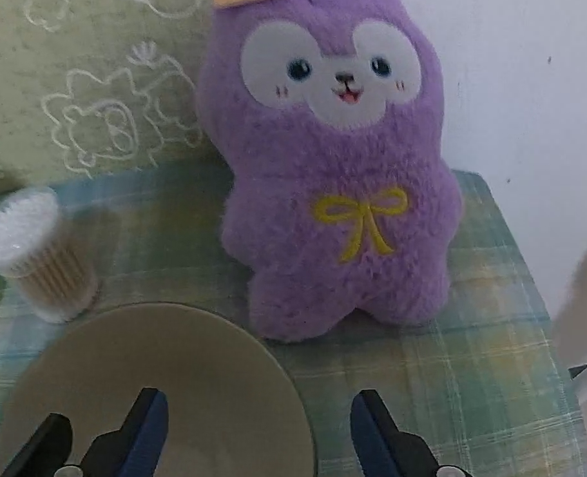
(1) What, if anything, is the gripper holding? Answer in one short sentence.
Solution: The gripper does not appear to be holding anything.
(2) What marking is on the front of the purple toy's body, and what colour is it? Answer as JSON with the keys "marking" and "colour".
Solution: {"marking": "bow", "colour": "yellow"}
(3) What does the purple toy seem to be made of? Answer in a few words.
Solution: soft, fuzzy plush fabric
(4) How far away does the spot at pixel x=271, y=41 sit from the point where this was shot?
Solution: 6.9 inches
